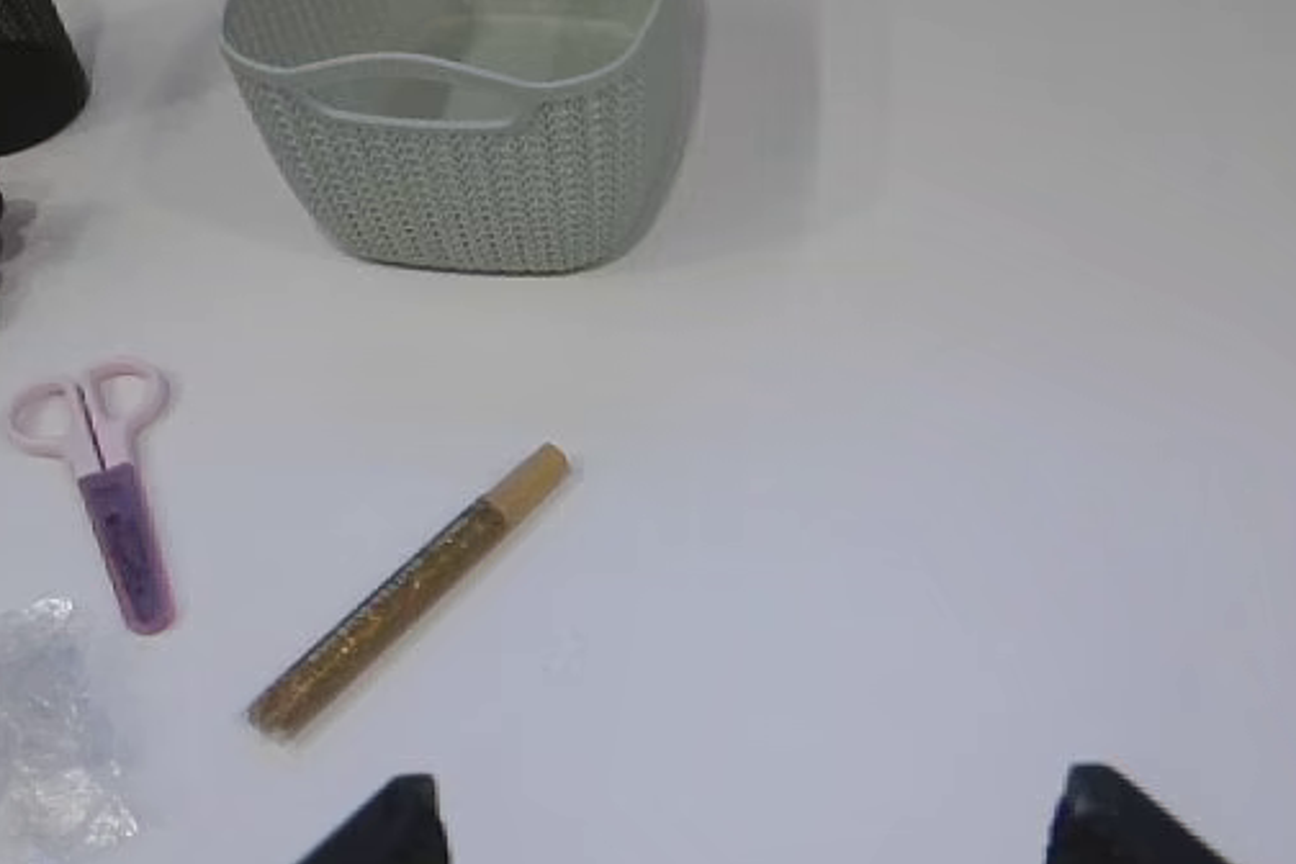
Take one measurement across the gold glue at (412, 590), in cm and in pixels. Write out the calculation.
True span ≈ 12.9 cm
Endpoints: (262, 729), (562, 452)
Apparent span = √((562 − 262)² + (729 − 452)²) = 408 px
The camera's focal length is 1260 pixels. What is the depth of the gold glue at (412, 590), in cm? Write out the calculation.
Distance from the camera = focal length × true span ÷ apparent span = 1260 × 12.9 ÷ 408 = 39.8 cm
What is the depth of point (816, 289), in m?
0.491
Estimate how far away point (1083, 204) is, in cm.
52.2
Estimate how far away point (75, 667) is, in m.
0.384
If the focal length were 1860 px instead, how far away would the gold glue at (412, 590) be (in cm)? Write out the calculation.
Distance from the camera = focal length × true span ÷ apparent span = 1860 × 12.9 ÷ 408 = 58.8 cm
